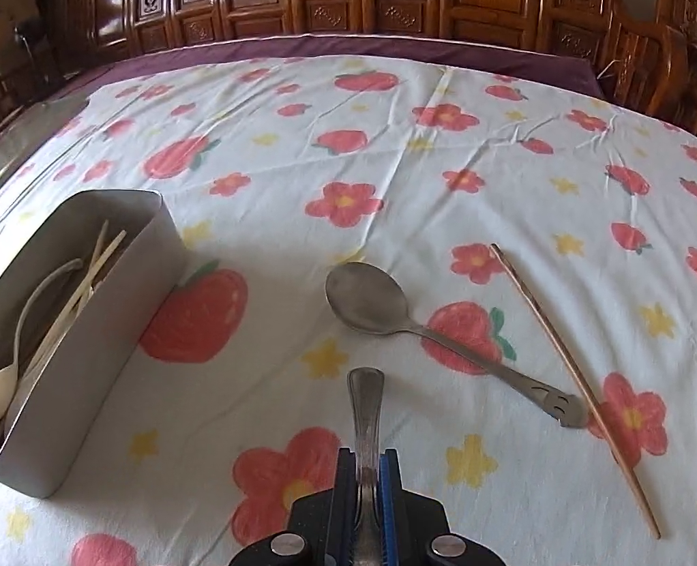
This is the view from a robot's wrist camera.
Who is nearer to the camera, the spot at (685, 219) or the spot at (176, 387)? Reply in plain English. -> Looks like the spot at (176, 387).
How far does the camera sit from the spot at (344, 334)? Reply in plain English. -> That's 23.6 cm.
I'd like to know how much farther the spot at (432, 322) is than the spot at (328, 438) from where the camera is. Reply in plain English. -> Estimated 4.1 cm.
